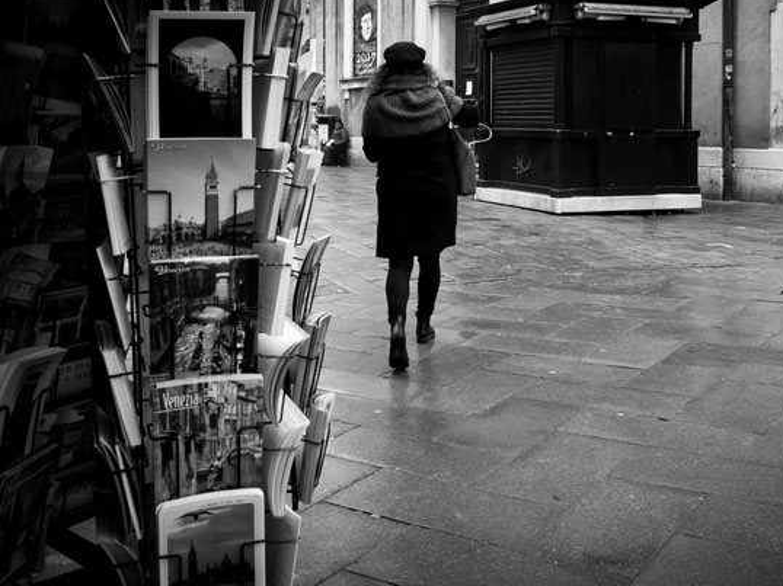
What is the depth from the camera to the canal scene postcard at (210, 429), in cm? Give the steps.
Opposite edges: (210, 375), (210, 491)
True size across the view ≈ 24.6 cm
Size in the image = 491 - 375 = 116 px
Focal length ≈ 1020 px
Distance from the camera = focal length · true size / size in the image = 1020 · 24.6 / 116 = 216.3 cm
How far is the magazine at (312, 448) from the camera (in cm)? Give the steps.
Opposite edges: (328, 391), (299, 505)
True size across the view ≈ 30.7 cm
Size in the image = √((328 - 299)² + (505 - 391)²) = 118 px
Distance from the camera = focal length · true size / size in the image = 1020 · 30.7 / 118 = 265.4 cm
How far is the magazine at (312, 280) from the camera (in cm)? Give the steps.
Opposite edges: (321, 236), (298, 325)
True size across the view ≈ 24.7 cm
Size in the image = √((321 - 298)² + (325 - 236)²) = 92 px
Distance from the camera = focal length · true size / size in the image = 1020 · 24.7 / 92 = 273.8 cm
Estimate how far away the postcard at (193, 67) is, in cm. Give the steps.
Opposite edges: (200, 11), (200, 137)
True size across the view ≈ 26.5 cm
Size in the image = 137 - 11 = 126 px
Distance from the camera = focal length · true size / size in the image = 1020 · 26.5 / 126 = 214.5 cm
